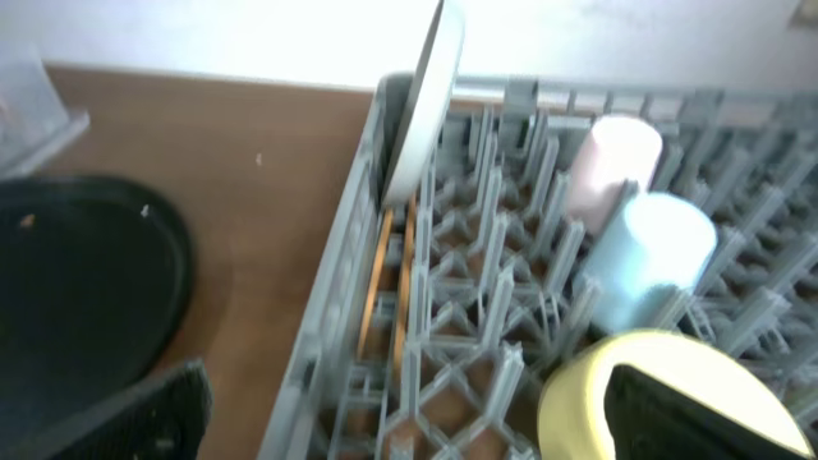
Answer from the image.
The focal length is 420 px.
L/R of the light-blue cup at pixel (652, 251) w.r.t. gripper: right
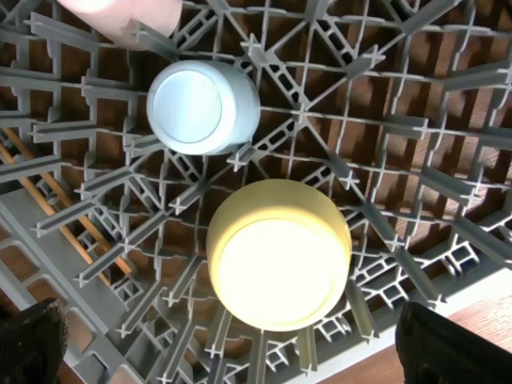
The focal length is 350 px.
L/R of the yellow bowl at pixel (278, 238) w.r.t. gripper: right
